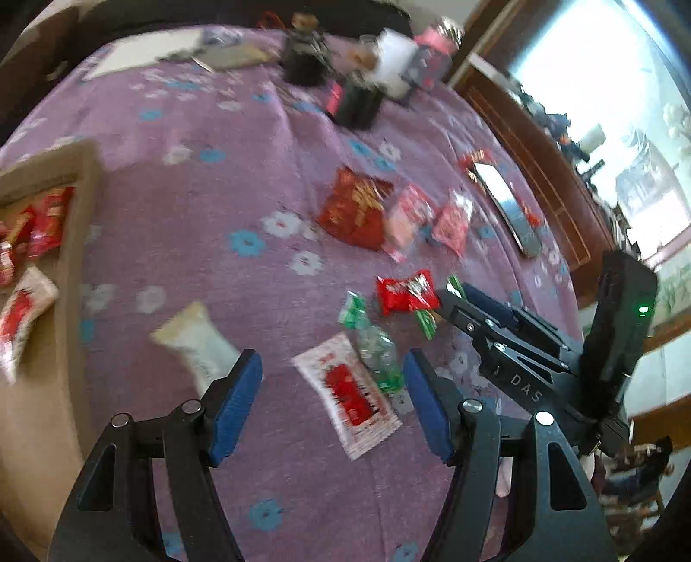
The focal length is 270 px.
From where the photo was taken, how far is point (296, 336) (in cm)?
16.3

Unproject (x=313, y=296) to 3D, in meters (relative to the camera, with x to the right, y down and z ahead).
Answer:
(-0.013, 0.008, 0.178)

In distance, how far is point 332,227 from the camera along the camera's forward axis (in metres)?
0.20

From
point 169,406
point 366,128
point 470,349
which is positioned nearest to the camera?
point 169,406

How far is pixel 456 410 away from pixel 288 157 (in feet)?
0.74

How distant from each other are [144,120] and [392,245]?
0.28 m

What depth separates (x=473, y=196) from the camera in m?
0.30

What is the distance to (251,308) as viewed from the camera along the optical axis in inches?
6.29

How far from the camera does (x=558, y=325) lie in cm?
28.3

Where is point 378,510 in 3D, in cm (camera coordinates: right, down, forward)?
(3.1, 15.1, 12.9)

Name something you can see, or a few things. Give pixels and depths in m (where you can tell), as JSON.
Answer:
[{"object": "white packet", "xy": [201, 343], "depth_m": 0.130}, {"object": "flat white-and-red sachet", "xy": [348, 396], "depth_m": 0.158}, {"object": "crinkled green-and-clear wrapper", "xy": [375, 346]}]

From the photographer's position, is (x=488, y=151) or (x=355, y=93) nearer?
(x=355, y=93)

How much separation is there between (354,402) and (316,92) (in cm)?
35.4

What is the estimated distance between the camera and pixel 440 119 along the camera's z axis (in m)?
0.38

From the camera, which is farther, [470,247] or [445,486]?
[470,247]

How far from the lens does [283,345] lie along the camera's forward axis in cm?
15.8

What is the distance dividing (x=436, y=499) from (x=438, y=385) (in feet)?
0.47

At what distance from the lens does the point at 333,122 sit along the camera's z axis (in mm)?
259
